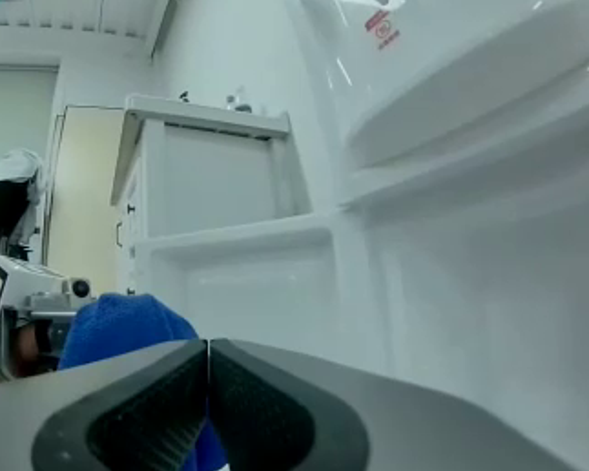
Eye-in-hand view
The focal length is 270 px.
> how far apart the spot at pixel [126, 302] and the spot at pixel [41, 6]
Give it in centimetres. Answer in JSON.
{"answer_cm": 350.8}
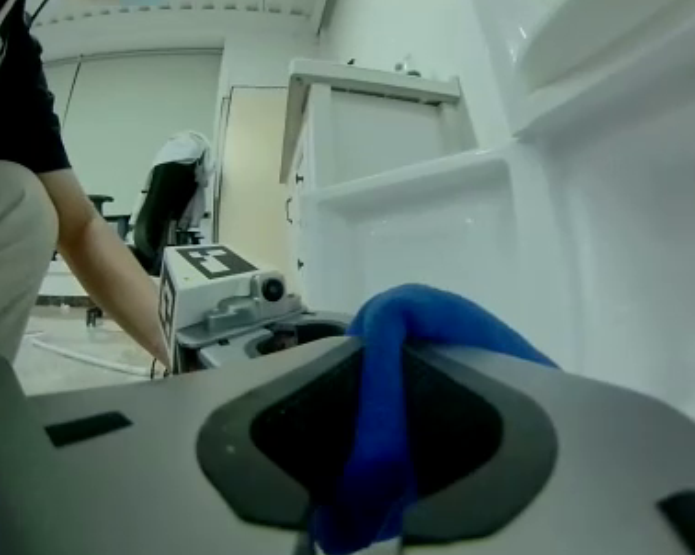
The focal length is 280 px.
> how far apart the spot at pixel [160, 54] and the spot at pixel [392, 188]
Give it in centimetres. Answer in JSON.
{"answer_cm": 349.6}
